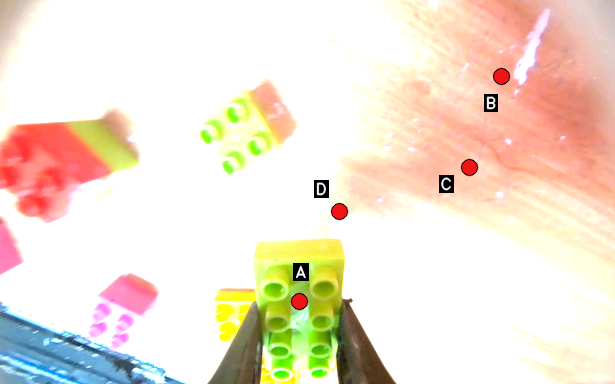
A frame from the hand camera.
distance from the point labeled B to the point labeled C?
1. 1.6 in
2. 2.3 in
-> 1. 1.6 in
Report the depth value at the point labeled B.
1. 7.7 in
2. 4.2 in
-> 2. 4.2 in
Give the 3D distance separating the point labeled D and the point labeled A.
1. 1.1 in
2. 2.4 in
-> 2. 2.4 in
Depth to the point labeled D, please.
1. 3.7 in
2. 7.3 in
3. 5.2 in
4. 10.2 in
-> 3. 5.2 in
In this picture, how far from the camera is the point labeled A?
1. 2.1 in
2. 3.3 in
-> 2. 3.3 in
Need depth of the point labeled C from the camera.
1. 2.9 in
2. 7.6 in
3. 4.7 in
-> 3. 4.7 in
